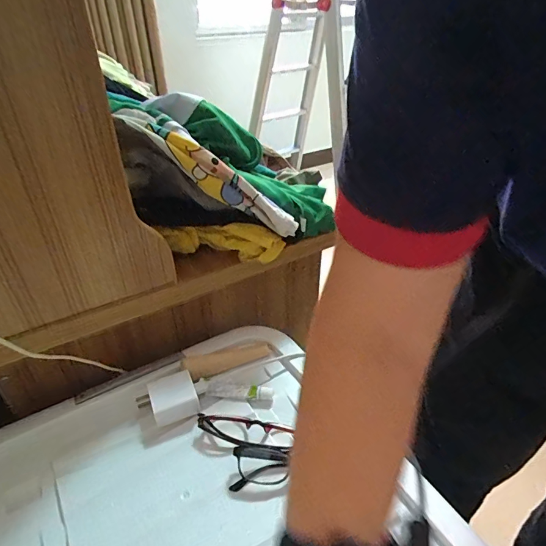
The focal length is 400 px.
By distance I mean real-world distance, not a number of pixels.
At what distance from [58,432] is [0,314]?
14.7 cm

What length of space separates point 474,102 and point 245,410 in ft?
1.28

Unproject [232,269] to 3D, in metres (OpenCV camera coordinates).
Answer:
(-0.054, -0.005, 0.541)

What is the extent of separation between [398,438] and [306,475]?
0.215 ft

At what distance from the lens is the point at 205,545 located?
36.6cm

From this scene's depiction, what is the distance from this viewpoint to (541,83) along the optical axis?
0.880ft

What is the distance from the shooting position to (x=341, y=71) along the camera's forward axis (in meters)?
1.55

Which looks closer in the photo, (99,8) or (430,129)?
(430,129)

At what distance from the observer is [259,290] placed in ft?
2.19

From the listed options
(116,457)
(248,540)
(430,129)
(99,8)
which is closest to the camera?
(430,129)

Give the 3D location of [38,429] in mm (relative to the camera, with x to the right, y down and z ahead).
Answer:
(-262, 175, 449)

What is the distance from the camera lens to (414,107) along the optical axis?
0.24m

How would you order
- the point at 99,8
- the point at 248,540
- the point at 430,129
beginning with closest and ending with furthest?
the point at 430,129
the point at 248,540
the point at 99,8

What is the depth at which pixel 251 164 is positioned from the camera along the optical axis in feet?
1.98

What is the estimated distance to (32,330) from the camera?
43.3cm

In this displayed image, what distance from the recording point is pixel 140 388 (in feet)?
1.64

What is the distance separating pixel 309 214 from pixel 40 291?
1.151ft

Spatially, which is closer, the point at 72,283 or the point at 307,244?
the point at 72,283

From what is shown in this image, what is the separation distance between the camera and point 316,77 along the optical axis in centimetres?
204.1

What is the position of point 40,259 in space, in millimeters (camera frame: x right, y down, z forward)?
(-241, -14, 416)

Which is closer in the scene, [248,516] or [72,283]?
[248,516]

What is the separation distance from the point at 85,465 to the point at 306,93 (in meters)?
1.99
